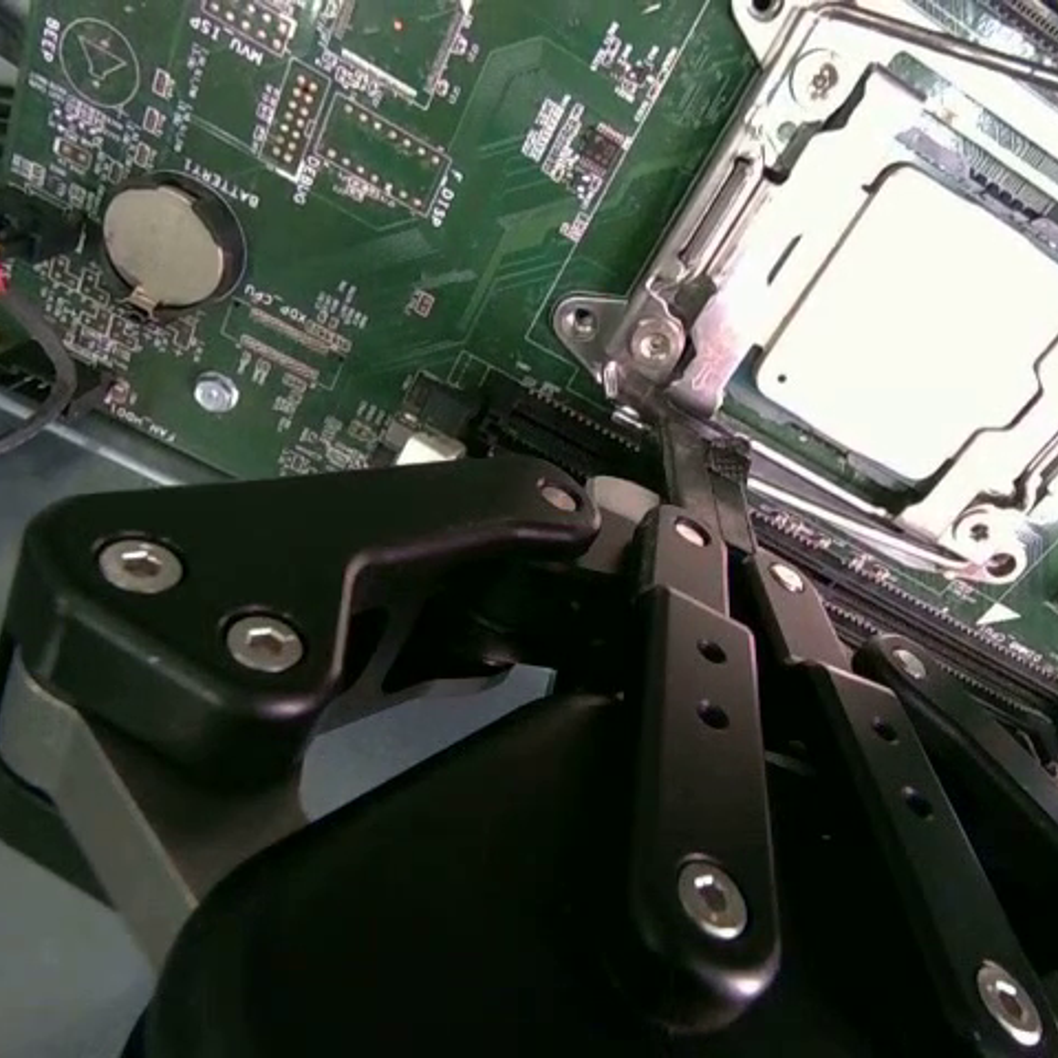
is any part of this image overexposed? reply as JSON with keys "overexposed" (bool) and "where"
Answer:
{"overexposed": true, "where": "the shiny metal square at the upper right"}
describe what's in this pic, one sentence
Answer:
A black robotic hand with jointed fingers reaches over a green motherboard, near a metal-framed processor socket, with a round coin battery at the upper left.
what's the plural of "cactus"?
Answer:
The plural of "cactus" is "cacti", though "cactuses" is also accepted.
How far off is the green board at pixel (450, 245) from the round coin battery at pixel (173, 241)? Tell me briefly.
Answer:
1.8 inches
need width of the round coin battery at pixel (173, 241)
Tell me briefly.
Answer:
0.9 inches, roughly.
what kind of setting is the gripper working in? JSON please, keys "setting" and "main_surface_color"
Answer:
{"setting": "over a computer circuit board", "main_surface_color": "green"}
